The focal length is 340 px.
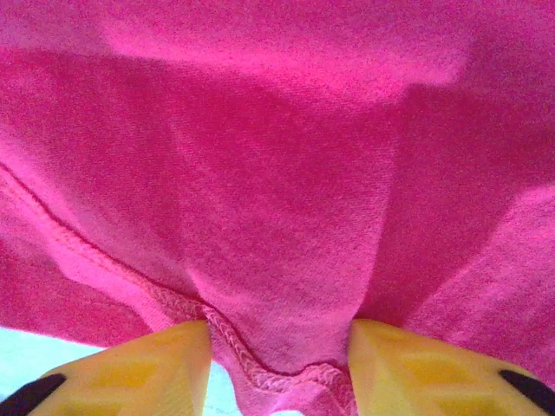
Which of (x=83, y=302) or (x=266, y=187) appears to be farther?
(x=83, y=302)

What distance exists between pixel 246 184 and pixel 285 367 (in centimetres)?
5.6

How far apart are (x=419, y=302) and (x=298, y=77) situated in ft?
0.195

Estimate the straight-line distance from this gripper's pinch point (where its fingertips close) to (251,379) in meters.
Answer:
0.015

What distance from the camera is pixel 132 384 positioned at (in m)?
0.063

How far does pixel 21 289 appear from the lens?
0.320 ft

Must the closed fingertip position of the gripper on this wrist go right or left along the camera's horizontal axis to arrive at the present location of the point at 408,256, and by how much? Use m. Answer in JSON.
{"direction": "right", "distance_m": 0.030}

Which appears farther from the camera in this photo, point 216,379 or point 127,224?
point 216,379

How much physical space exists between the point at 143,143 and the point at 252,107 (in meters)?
0.025

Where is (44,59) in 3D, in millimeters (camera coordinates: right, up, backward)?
(-48, 31, -70)

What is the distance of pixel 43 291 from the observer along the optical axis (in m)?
0.098

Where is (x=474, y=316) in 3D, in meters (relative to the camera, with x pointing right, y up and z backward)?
(0.049, -0.026, -0.082)

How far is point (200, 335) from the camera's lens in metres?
0.083

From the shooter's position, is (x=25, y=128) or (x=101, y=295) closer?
(x=25, y=128)

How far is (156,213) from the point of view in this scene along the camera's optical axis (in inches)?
3.09

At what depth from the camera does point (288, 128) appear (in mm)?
67

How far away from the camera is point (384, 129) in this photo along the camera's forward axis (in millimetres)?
65

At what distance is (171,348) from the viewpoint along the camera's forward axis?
0.073 m

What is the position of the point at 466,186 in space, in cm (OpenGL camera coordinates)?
(4.3, 0.5, -7.5)

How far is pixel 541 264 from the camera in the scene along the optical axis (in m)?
0.077

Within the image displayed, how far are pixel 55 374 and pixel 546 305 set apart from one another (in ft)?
0.350

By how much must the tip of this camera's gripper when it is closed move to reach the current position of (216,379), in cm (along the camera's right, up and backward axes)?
(-1.9, -1.6, -0.9)

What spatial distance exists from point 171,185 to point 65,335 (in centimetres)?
6.2

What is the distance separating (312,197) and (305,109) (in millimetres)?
18
